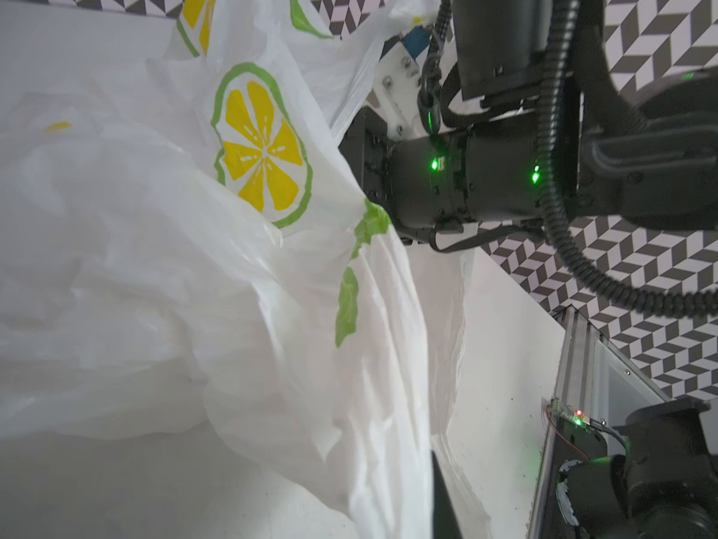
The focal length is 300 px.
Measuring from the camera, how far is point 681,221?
11.0 cm

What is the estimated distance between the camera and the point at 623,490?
21.2 cm

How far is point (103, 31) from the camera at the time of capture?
403mm

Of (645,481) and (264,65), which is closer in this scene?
(264,65)

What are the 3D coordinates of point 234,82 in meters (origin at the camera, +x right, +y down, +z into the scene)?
(-0.053, -0.076, 0.149)

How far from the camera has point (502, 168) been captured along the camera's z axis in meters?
0.152

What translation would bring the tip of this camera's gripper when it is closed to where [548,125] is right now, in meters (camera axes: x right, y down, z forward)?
(0.069, -0.116, 0.035)

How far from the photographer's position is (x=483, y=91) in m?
0.149

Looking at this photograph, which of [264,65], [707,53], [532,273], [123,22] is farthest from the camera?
[532,273]

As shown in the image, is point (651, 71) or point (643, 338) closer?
point (651, 71)

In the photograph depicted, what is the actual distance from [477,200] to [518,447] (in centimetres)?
26.4

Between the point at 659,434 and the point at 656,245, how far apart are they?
327 millimetres

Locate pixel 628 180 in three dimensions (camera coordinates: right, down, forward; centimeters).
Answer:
(11.7, -3.7, 11.7)

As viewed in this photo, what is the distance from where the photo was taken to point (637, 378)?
0.437 m

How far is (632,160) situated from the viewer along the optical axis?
0.110 m

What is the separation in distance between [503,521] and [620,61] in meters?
0.494

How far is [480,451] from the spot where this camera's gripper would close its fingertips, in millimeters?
236

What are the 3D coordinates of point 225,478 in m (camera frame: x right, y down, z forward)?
(-0.082, 0.123, 0.197)

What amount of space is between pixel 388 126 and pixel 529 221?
0.106 m

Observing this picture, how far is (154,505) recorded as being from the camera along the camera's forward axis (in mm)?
181

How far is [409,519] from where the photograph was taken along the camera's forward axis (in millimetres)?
60

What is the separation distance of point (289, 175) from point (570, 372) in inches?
17.63

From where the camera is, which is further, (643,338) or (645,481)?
(643,338)

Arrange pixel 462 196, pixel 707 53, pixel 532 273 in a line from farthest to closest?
pixel 532 273 > pixel 707 53 > pixel 462 196

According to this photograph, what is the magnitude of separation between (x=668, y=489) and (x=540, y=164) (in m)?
0.229

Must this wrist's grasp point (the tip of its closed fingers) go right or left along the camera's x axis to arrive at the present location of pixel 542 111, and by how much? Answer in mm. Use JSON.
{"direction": "right", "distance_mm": 67}

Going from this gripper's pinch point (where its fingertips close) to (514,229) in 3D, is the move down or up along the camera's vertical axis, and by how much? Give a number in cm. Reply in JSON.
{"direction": "up", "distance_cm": 7.9}
